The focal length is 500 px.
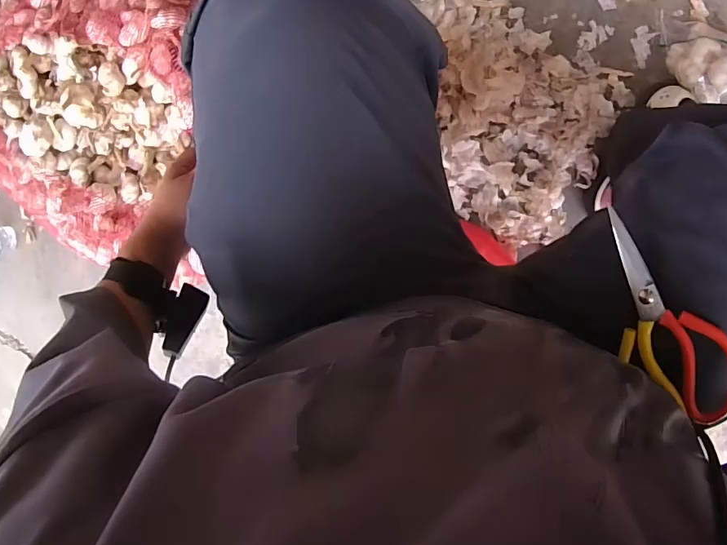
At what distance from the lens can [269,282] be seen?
0.365m

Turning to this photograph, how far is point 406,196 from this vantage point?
377 millimetres

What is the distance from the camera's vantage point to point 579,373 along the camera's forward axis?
25.0 cm

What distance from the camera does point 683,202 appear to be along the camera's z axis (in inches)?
12.96

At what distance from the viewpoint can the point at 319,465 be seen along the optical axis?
0.185 meters

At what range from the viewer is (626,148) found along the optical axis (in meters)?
0.637

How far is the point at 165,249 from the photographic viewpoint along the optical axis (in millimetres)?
449

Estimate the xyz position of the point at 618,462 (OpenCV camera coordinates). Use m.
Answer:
(0.115, 0.093, 0.202)

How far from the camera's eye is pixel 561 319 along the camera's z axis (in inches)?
15.59

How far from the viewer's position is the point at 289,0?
0.938 ft

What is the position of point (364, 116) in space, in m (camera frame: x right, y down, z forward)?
(-0.001, -0.106, 0.331)

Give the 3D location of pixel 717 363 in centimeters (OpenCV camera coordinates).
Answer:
(26.3, 7.7, 30.8)
